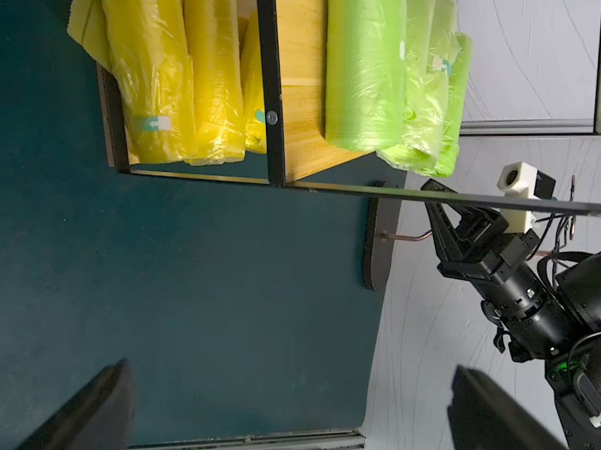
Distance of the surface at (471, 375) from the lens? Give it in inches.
About 3.7 in.
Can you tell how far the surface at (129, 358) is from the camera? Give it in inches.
About 13.4 in.
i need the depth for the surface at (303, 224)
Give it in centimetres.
About 55.6 cm.
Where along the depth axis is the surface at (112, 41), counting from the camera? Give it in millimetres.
About 242 mm.
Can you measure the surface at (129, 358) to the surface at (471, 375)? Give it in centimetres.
About 32.2 cm.
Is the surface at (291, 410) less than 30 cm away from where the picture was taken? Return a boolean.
False
